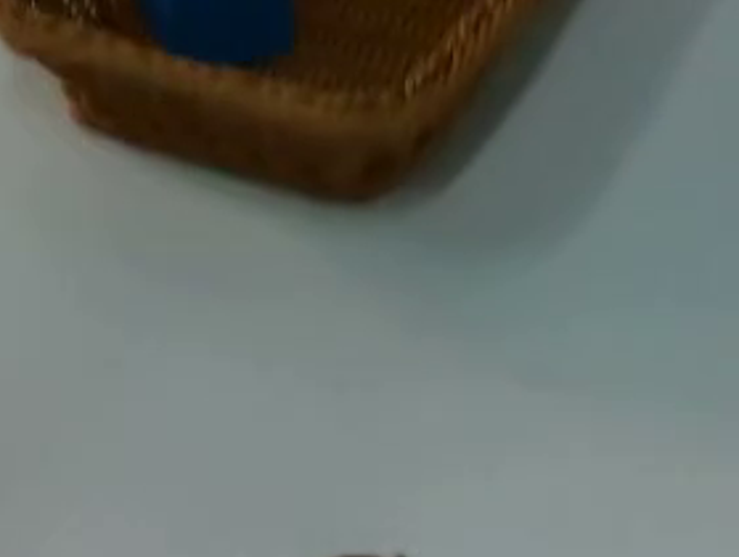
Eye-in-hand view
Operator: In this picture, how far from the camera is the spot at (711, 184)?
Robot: 23.4 inches
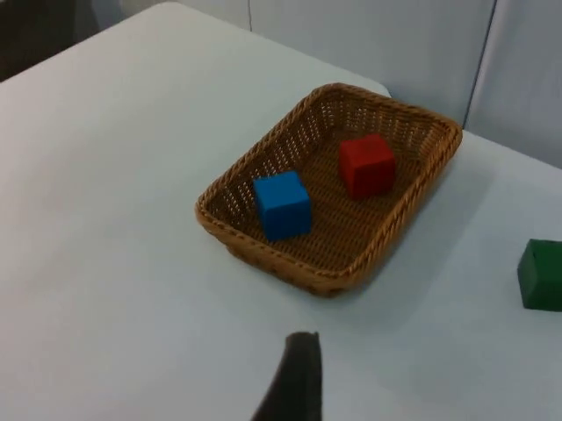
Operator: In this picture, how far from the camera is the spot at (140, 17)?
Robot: 37.6 inches
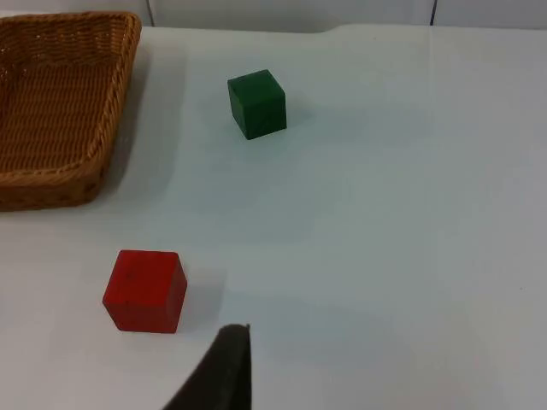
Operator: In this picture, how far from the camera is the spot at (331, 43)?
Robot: 26.9 inches
